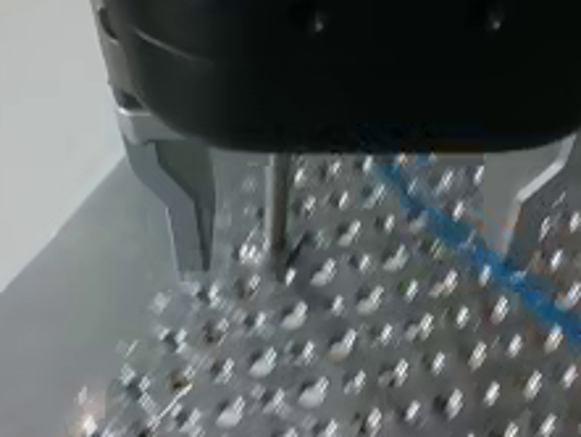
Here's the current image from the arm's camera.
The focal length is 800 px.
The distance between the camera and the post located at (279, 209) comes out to 271 millimeters.
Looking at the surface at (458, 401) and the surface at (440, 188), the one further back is the surface at (440, 188).
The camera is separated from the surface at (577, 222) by 310 millimeters.
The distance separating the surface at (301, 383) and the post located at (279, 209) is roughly 59 millimeters.
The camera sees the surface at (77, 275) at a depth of 289 millimeters.
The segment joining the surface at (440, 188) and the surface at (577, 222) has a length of 54 millimeters.
